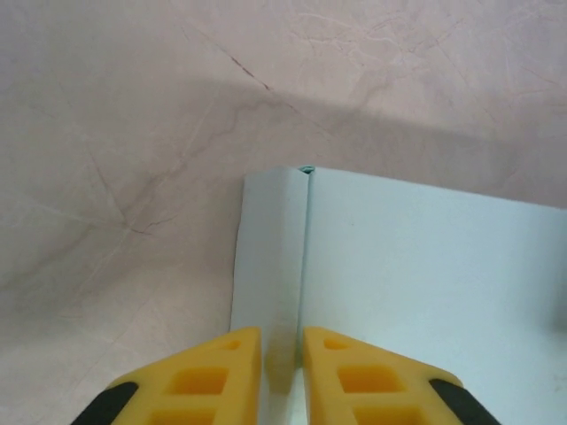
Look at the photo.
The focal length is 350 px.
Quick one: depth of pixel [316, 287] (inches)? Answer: About 3.7 in from the camera.
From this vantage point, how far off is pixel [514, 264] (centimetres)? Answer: Somewhere near 12.1 cm.
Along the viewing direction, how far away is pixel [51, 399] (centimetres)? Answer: I'd estimate 10.4 cm.
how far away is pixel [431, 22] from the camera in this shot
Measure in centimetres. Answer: Its depth is about 16.5 cm.
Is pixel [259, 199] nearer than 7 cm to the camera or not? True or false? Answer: False.
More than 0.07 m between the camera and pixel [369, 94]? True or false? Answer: True.
